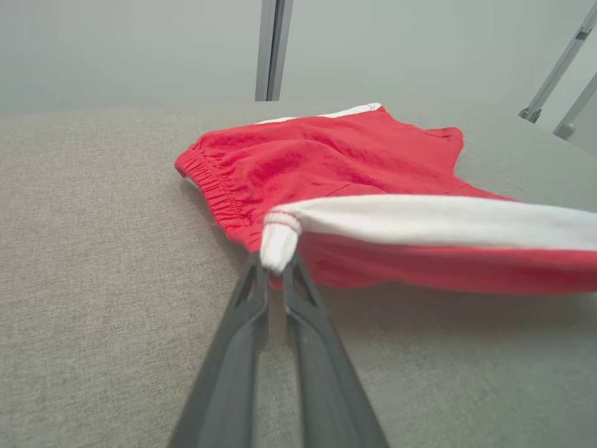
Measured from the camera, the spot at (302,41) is 0.698 metres away.
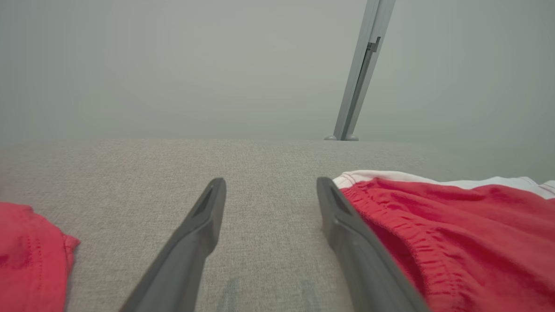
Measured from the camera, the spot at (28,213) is 0.156 metres away.
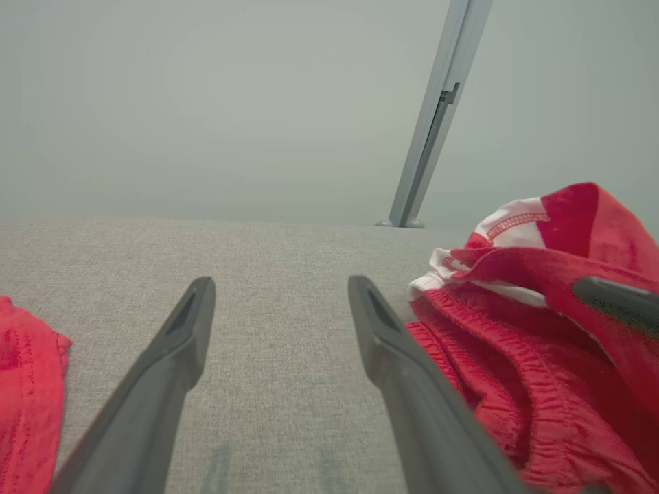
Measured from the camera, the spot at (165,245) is 0.291 metres away.
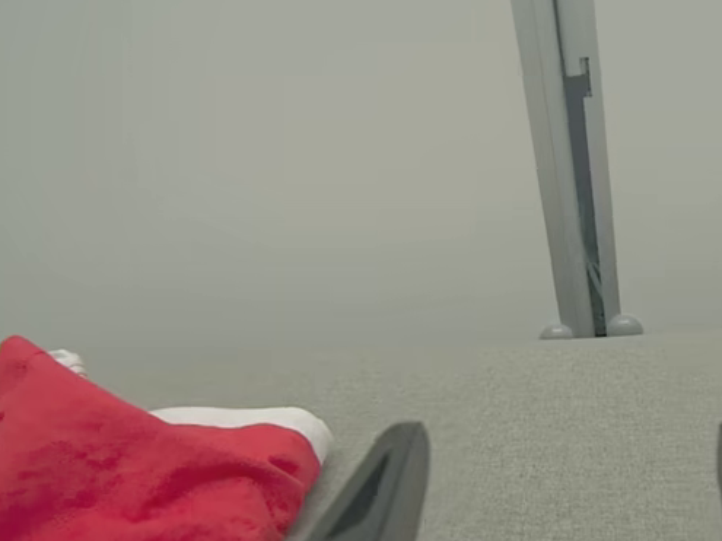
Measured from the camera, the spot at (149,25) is 0.792 metres away.
